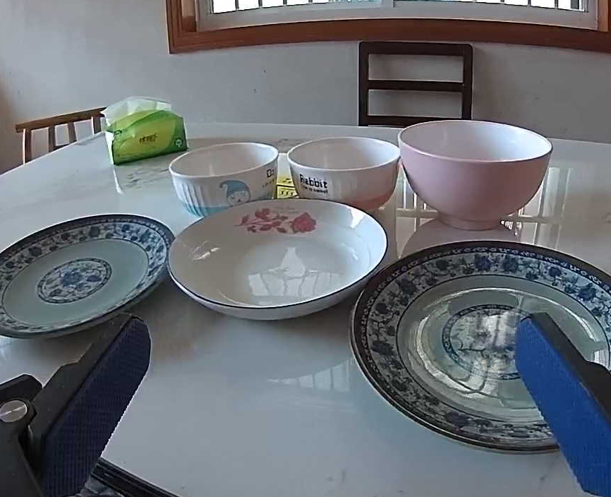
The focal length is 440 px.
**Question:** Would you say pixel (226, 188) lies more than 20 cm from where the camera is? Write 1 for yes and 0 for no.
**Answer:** 1

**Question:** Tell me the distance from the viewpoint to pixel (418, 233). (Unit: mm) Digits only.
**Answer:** 391

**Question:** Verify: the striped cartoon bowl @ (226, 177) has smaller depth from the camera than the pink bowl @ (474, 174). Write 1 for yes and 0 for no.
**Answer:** 0

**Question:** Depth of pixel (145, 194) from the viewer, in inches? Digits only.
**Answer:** 20.7

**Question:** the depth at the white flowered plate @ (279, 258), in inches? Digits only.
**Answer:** 14.4

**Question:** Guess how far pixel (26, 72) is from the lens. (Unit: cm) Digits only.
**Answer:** 160.2

